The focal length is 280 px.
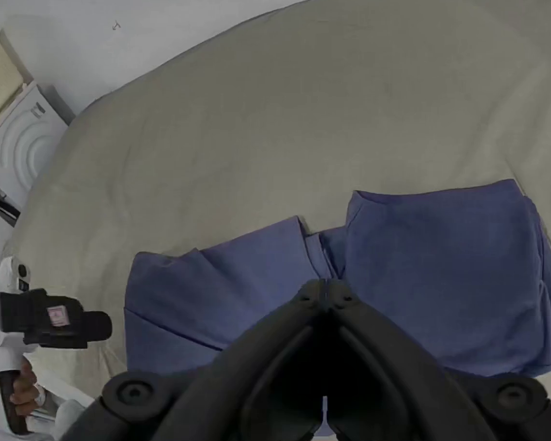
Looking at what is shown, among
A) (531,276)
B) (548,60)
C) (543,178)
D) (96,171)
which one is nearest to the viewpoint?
(531,276)

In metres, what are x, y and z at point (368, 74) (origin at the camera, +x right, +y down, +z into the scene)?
(0.142, -0.226, 0.367)

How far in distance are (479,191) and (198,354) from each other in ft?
1.043

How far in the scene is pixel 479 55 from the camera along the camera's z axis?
11.06 inches

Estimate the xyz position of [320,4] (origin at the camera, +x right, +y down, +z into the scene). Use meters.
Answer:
(0.117, -0.675, 0.672)

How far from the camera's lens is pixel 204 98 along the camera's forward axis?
1.818 feet

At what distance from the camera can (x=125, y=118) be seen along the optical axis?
73.5cm

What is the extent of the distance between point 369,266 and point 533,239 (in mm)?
149

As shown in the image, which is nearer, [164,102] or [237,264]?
[237,264]

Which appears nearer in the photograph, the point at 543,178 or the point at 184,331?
the point at 543,178

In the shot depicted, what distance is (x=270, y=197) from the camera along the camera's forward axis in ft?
1.080

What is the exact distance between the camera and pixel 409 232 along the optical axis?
0.230 metres

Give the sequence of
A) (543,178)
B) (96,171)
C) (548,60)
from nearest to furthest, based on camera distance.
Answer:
(543,178) < (548,60) < (96,171)

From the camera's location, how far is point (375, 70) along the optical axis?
365mm

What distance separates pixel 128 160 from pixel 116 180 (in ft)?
0.173

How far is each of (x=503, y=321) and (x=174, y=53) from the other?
1333 mm

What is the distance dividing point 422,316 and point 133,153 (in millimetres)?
604

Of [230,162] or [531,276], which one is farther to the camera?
[230,162]

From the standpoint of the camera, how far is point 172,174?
0.441 m

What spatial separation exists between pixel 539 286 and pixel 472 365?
0.273 ft

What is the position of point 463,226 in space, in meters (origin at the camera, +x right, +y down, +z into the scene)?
(0.164, 0.012, 0.206)

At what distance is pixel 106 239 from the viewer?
1.439 ft

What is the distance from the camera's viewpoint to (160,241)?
37.5 cm
